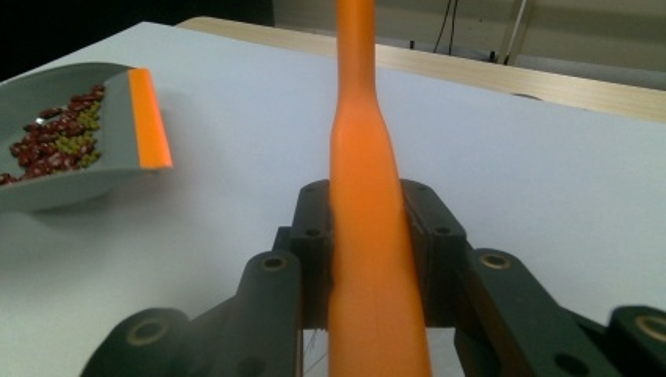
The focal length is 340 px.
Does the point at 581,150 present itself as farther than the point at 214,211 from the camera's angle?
Yes

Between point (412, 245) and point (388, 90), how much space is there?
272mm

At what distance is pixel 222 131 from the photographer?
30.4 centimetres

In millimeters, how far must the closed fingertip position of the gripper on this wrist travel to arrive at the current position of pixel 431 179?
145

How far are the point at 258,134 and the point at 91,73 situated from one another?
175mm

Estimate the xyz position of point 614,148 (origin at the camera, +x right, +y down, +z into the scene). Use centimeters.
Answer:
(21.4, -3.1, 25.5)

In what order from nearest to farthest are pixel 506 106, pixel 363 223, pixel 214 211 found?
1. pixel 363 223
2. pixel 214 211
3. pixel 506 106

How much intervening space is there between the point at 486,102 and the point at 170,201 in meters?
0.279

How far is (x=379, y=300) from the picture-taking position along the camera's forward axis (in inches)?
3.07

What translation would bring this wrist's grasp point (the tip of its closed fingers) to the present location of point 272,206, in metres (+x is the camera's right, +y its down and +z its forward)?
(-0.049, 0.004, 0.122)

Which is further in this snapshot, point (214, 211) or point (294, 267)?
point (214, 211)

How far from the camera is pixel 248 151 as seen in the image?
280 millimetres

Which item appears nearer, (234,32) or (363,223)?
(363,223)

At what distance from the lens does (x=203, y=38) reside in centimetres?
46.4

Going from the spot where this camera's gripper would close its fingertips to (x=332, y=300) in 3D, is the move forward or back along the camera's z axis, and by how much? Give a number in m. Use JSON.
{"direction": "back", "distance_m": 0.031}

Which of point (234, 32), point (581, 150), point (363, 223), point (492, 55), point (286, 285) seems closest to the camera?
point (286, 285)

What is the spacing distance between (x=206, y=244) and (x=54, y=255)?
99 millimetres

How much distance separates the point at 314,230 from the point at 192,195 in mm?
192

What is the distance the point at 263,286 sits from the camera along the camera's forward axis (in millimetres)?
65

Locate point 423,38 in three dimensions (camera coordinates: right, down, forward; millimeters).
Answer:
(374, -613, 1383)

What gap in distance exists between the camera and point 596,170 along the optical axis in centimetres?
23.9

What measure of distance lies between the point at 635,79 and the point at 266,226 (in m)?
1.509

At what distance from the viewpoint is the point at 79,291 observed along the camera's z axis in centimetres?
19.6

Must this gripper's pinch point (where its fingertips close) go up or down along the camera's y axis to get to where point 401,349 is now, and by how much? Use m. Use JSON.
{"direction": "down", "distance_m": 0.025}

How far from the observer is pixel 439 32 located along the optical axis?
1337mm

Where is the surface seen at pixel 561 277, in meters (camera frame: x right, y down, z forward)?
(0.125, 0.048, 0.184)

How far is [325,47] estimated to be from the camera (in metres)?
0.458
